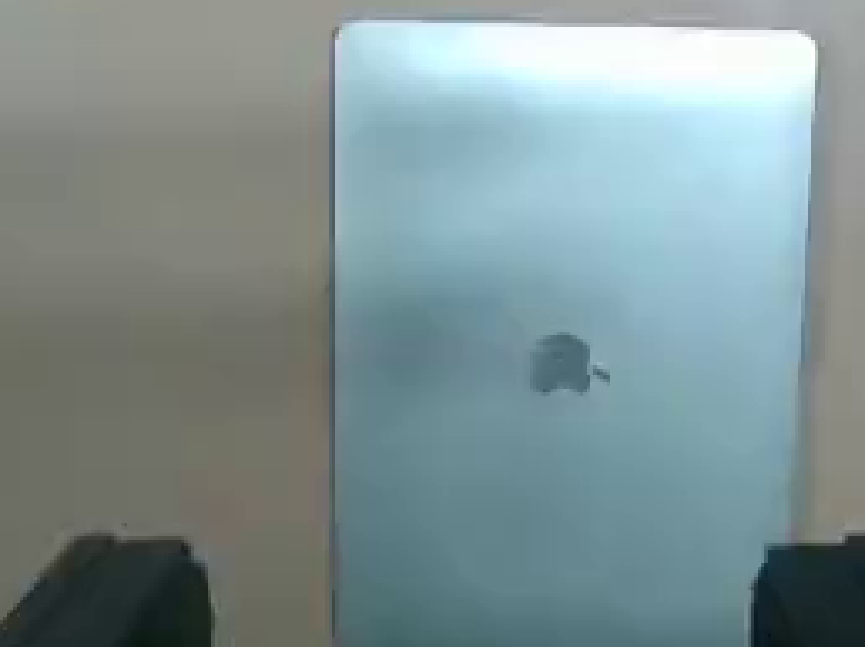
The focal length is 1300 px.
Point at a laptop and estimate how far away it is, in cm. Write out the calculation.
Location: (568, 206)
Edge pixels: (333, 341), (802, 348)
Span in pixels = √((802 − 333)² + (348 − 341)²) = 469 px
True span ≈ 21.6 cm
Depth = focal length × true span ÷ span in pixels = 1300 × 21.6 ÷ 469 = 59.9 cm
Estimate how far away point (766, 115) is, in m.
0.580
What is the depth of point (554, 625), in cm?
61.7
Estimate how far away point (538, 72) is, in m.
0.579
